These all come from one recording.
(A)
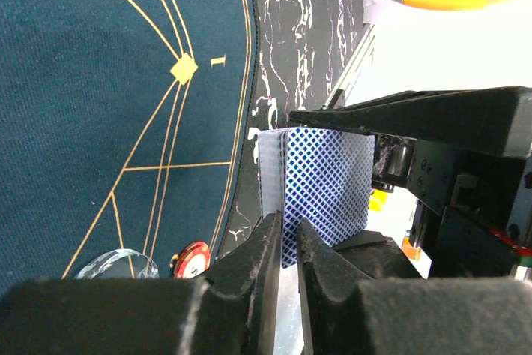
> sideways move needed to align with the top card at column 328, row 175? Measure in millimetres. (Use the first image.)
That's 21 millimetres to the right.
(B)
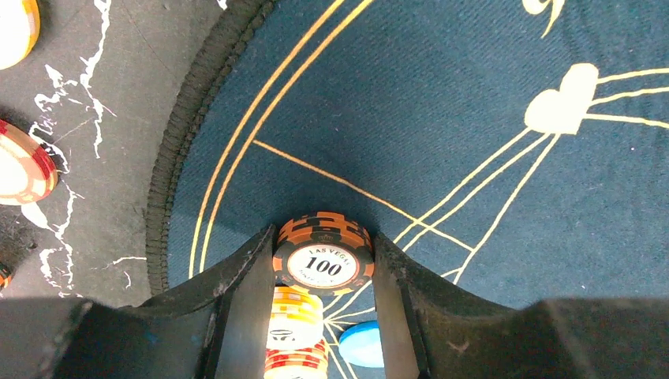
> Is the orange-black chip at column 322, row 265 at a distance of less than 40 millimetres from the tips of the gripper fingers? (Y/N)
Y
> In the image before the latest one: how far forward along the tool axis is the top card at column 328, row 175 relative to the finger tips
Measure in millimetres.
Looks like 23 millimetres.
